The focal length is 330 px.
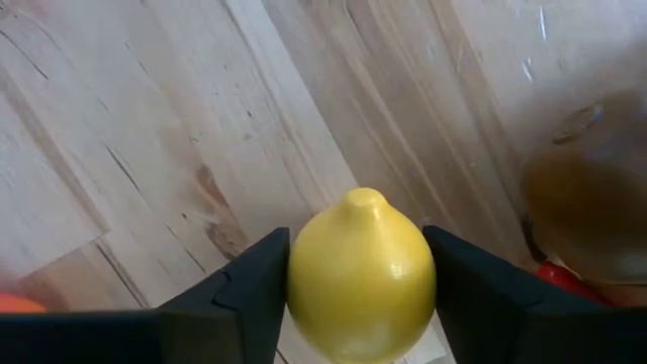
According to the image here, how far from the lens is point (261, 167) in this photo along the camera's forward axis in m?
0.12

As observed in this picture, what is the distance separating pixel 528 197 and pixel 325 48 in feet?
0.26

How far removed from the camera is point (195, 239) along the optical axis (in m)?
0.12

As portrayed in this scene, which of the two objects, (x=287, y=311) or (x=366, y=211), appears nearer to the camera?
(x=366, y=211)

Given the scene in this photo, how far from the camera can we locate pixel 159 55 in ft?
0.36

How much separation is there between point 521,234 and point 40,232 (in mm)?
177

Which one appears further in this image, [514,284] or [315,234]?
[315,234]

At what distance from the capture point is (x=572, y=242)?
8.8 cm

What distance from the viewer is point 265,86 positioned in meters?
0.11

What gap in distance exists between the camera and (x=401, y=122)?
4.41 inches

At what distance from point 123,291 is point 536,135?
0.529 ft

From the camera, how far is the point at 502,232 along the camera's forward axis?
0.12 metres

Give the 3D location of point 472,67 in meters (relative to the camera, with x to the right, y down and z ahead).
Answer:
(0.047, -0.038, 0.108)

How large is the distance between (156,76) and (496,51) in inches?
4.50

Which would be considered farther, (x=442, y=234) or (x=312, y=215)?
(x=312, y=215)

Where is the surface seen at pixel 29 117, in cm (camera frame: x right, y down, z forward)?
(-10.6, -2.3, 11.6)

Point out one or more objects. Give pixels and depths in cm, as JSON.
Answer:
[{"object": "yellow lemon", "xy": [361, 273], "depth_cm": 7.8}]

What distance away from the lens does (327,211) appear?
90 mm
